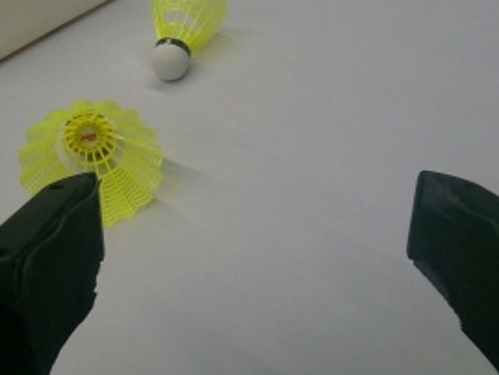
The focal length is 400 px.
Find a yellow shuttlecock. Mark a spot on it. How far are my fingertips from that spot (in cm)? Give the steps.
Where the fingertips would meet: pixel (253, 190), depth ≈ 11.2 cm
Yellow shuttlecock: pixel (89, 138), depth ≈ 22.1 cm
Ahead = object depth - fingertip depth = 22.1 - 11.2 = 10.9 cm
Right of the fingertips ≈ -8.1 cm
Down from the fingertips ≈ -2.2 cm
Total distance = √(ahead² + right² + down²) = √(10.9² + (-8.1)² + (-2.2)²) = 13.8 cm
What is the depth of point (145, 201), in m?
0.206
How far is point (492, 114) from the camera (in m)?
0.219
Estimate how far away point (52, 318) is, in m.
0.072
